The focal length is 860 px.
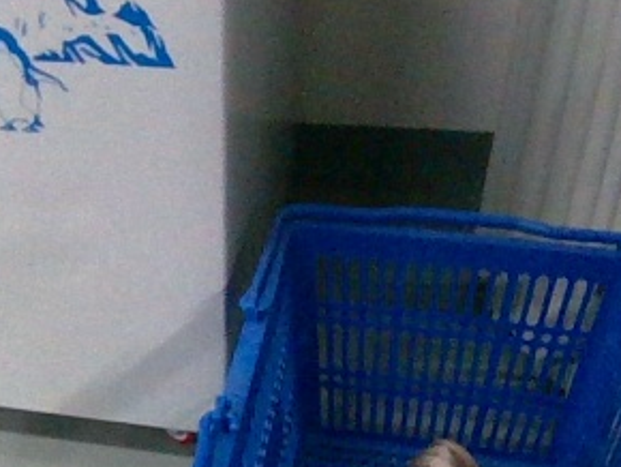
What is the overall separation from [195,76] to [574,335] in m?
0.369

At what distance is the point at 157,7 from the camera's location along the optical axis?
591 millimetres

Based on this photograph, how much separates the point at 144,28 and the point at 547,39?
0.530 meters

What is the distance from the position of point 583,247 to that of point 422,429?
0.800 ft

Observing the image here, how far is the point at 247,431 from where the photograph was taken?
1.844 feet

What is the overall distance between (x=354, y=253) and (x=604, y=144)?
1.047 feet

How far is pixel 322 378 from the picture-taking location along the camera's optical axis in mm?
773

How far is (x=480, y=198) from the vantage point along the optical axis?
1079 mm

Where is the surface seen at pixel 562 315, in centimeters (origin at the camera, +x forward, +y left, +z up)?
(70.6, -20.0, -6.7)

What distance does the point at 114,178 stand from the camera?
2.170ft

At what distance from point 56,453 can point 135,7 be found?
0.440m

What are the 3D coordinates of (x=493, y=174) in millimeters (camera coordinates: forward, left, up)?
(1080, -222, 72)

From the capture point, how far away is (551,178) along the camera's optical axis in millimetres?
1044

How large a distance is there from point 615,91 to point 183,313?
46.3 cm

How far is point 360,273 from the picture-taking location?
0.721 m

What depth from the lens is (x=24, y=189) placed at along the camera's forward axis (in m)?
0.668

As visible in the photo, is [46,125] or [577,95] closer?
[46,125]

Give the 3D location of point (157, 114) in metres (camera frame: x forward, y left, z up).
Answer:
(0.634, 0.115, 0.089)

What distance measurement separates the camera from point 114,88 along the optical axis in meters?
0.623
